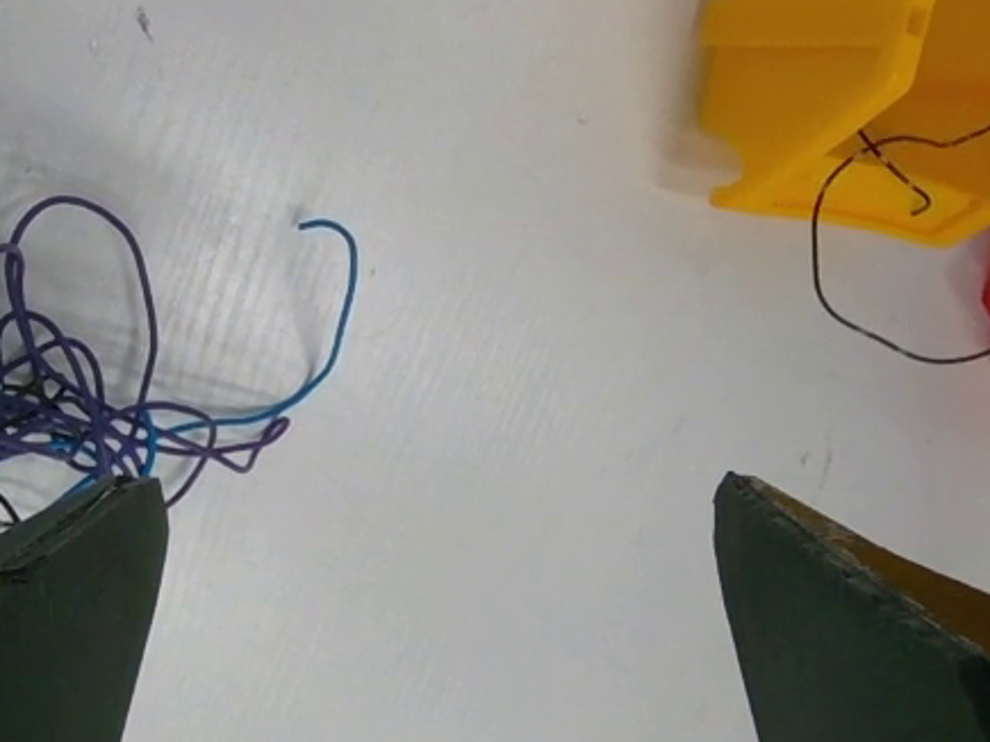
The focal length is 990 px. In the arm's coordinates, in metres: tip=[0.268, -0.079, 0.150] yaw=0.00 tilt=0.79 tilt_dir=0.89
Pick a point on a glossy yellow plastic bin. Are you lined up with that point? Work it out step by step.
Glossy yellow plastic bin: pixel (877, 12)
Where the gripper would land if it went straight down: (176, 325)
Gap right in the image ≈ 0.169 m
Gap up in the image ≈ 0.077 m
Image right, in the arm's axes = (cos(yaw), sin(yaw)) = (cos(0.00), sin(0.00)) = (1.000, 0.000)
Image up, in the arm's axes = (-sin(yaw), cos(yaw)) = (0.000, 1.000)
Move = gap right × image right + gap up × image up = 0.169 × (1.000, 0.000) + 0.077 × (0.000, 1.000) = (0.169, 0.077) m
Goal = tip + move = (0.268, -0.079) + (0.169, 0.077) = (0.437, -0.002) m
Distance to move = √(0.169² + 0.077²) = 0.186 m
Lined up (within 0.02 m)? 0.186 ≥ 0.02, so no
